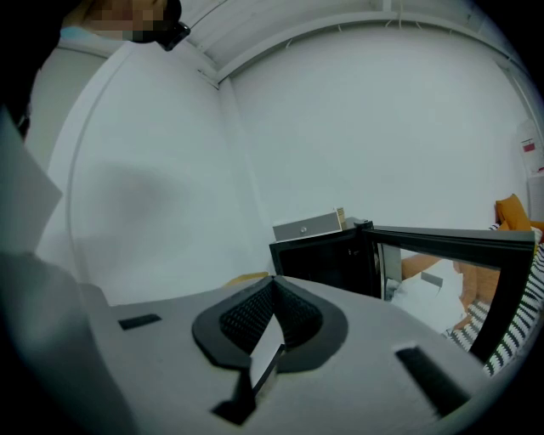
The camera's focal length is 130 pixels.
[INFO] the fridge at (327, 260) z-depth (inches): 19.3
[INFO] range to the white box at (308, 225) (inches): 17.3
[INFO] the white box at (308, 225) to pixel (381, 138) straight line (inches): 28.3
